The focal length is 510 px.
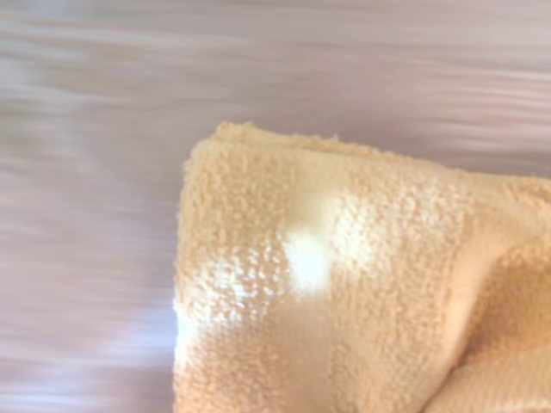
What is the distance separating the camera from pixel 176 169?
163 millimetres

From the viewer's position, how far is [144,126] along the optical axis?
16.2 cm

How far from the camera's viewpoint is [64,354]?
0.160 m

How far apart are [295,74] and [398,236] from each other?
6.7 centimetres

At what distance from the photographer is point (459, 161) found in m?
0.168

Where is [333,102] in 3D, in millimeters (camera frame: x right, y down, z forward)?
(16, -34, 165)

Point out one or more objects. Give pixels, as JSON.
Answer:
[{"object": "cloth", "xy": [344, 285]}]

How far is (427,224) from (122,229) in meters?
0.092

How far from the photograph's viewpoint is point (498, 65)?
16.9 cm

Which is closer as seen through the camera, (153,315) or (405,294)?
(405,294)

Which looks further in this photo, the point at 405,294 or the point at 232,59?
the point at 232,59

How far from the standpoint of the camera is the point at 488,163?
0.552ft

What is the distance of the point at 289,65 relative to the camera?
16.5cm

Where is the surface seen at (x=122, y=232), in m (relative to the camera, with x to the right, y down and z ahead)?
(-0.050, 0.007, 0.162)

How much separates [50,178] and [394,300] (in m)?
0.110

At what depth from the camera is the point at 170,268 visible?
16.2 cm
